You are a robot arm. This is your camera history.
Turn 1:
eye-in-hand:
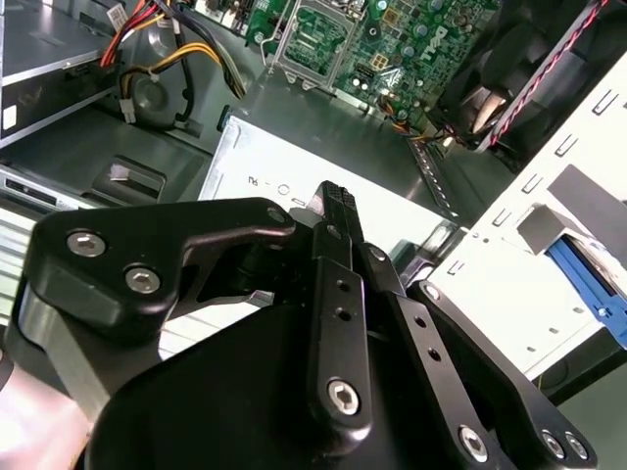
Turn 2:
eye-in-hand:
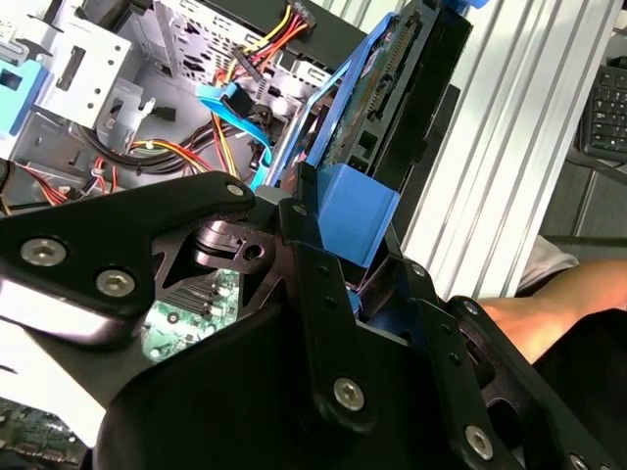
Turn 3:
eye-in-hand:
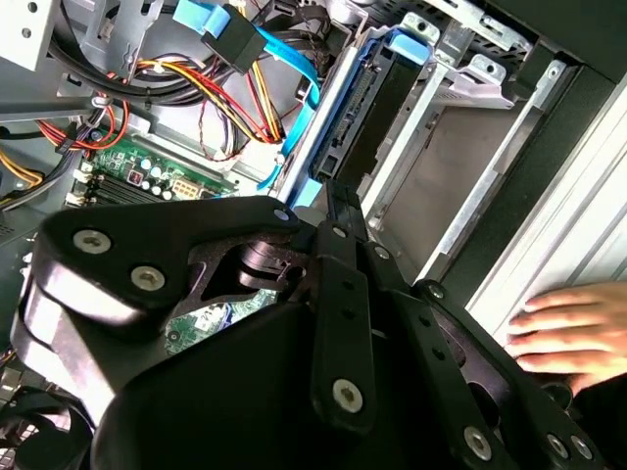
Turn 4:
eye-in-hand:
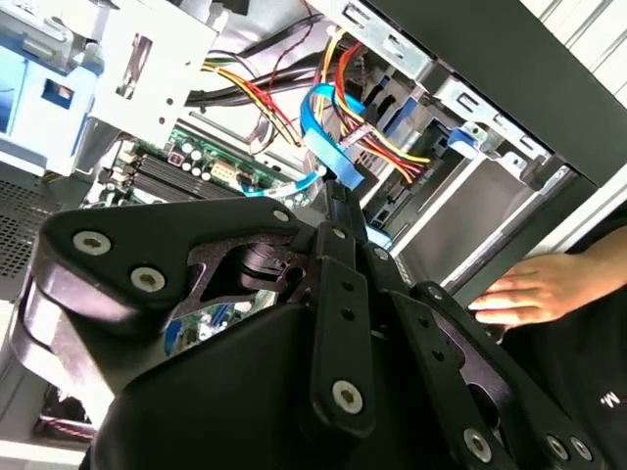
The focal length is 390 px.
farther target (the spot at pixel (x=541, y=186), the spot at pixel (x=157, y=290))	the spot at pixel (x=541, y=186)
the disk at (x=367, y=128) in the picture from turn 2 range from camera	13.7 centimeters
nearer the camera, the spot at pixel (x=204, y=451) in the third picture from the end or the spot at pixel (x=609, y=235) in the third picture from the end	the spot at pixel (x=204, y=451) in the third picture from the end
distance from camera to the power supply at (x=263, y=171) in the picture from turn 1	20.8 centimeters
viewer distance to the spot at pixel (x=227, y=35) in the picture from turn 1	30.1 centimeters
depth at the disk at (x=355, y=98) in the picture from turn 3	17.7 centimeters
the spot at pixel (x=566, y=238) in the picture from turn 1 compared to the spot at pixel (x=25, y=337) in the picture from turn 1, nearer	the spot at pixel (x=25, y=337) in the picture from turn 1
